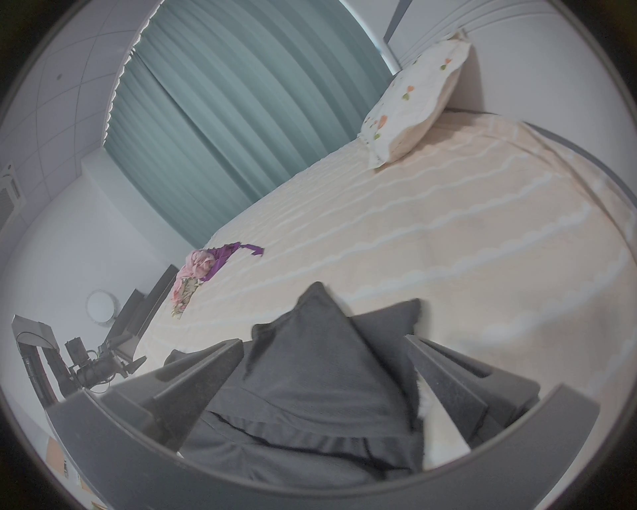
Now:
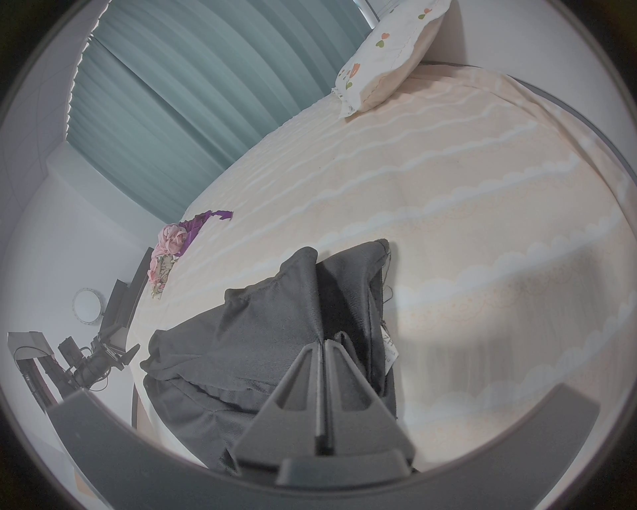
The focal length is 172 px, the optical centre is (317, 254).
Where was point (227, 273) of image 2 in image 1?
[257, 309]
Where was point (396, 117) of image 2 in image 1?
[423, 170]
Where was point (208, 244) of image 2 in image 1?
[237, 276]
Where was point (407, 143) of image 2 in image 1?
[435, 200]
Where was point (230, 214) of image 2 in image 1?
[261, 250]
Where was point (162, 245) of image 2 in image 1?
[188, 268]
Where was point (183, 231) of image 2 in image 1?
[211, 258]
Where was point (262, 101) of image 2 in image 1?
[293, 141]
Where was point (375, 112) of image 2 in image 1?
[401, 163]
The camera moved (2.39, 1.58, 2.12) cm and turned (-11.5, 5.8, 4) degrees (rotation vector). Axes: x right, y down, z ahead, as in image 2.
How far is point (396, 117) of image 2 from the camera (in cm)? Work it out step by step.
Same point in image 1: (423, 170)
Lens distortion: too large to triangulate
Depth ≈ 25.1 cm
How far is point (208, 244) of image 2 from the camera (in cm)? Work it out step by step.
Same point in image 1: (237, 276)
Lens distortion: too large to triangulate
Depth ≈ 42.1 cm
